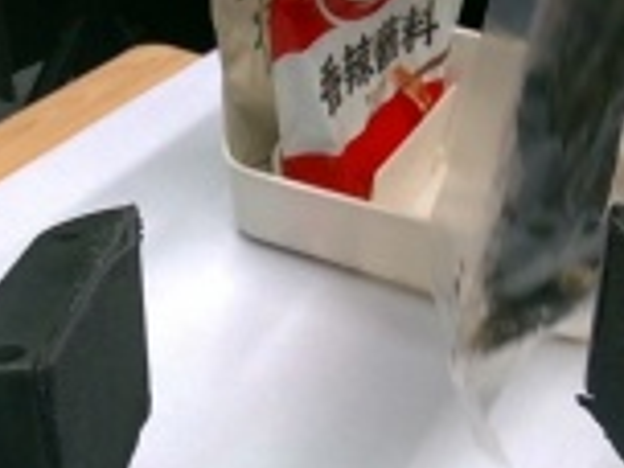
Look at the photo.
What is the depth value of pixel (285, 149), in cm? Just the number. 45.4
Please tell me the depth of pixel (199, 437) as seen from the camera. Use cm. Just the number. 37.7
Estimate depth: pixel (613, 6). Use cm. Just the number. 19.9
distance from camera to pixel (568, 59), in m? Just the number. 0.202
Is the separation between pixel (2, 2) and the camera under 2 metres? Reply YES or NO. YES
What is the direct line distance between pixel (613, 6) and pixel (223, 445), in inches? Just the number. 9.7
